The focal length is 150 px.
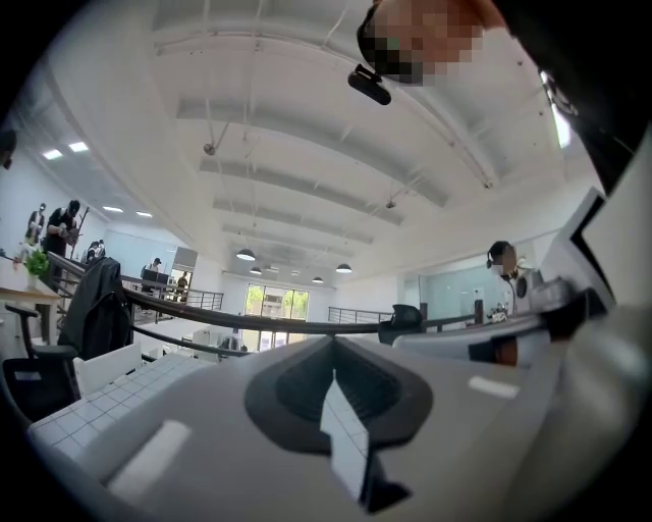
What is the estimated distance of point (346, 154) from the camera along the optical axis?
2257 millimetres

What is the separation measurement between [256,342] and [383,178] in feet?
23.354

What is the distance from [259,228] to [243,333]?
4.299 m

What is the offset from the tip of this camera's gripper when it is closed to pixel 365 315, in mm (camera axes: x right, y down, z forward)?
(1284, 1855, 5121)

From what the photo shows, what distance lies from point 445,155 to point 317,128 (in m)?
2.286

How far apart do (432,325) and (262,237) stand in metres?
5.457

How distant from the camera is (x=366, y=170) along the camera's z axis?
9.229 ft

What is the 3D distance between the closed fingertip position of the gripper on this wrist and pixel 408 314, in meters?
1.203

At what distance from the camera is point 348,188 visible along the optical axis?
3400mm

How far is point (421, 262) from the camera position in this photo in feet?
12.315

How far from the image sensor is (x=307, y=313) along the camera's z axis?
628.0 centimetres

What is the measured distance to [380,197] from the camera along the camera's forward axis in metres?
3.575

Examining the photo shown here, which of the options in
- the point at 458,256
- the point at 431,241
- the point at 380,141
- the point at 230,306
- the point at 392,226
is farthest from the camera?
the point at 230,306

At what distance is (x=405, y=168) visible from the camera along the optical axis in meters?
2.570

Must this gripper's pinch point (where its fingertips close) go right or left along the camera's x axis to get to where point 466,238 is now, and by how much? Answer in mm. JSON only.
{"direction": "right", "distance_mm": 3156}

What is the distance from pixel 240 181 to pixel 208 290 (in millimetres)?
4076

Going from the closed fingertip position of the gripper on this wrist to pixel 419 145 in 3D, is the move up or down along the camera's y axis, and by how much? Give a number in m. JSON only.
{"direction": "up", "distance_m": 2.036}

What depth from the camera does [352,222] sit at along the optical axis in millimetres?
4770

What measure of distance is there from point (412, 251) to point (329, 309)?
417.1cm

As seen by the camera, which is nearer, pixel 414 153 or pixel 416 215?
pixel 414 153

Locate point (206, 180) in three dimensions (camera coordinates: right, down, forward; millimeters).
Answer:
(-3081, -2043, 2990)

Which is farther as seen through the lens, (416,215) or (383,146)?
(416,215)

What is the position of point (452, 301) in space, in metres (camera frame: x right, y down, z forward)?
(4.158, 1.318, 4.260)

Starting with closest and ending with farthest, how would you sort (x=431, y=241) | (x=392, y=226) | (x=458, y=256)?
(x=458, y=256)
(x=431, y=241)
(x=392, y=226)

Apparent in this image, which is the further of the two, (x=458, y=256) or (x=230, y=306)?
(x=230, y=306)

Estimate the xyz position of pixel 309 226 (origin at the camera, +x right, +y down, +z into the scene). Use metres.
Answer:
(-0.632, -1.132, 4.827)

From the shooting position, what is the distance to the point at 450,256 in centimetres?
308.9
